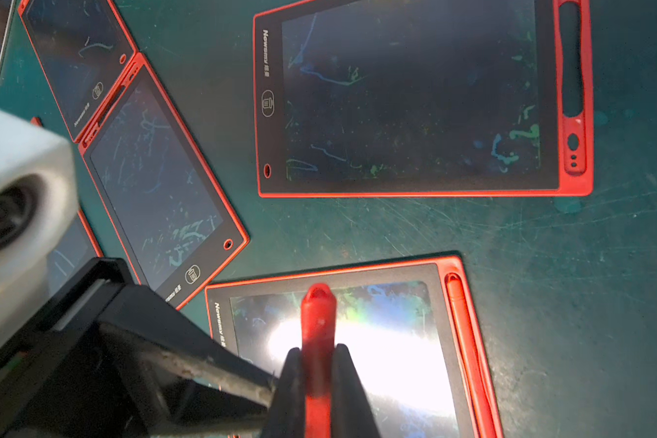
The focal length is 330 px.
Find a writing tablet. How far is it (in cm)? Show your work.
Pixel: (423, 74)
Opposite edges: (254, 67), (590, 57)
Size in pixels = √((590 - 254)² + (67 - 57)²) = 336 px
True size ≈ 22.8 cm
Depth = focal length × true size / size in pixels = 330 × 22.8 / 336 = 22.4 cm
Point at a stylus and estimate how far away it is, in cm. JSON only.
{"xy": [478, 389], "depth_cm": 21.0}
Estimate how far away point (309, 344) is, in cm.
9.0
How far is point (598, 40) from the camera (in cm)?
18.2
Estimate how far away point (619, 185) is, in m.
0.18
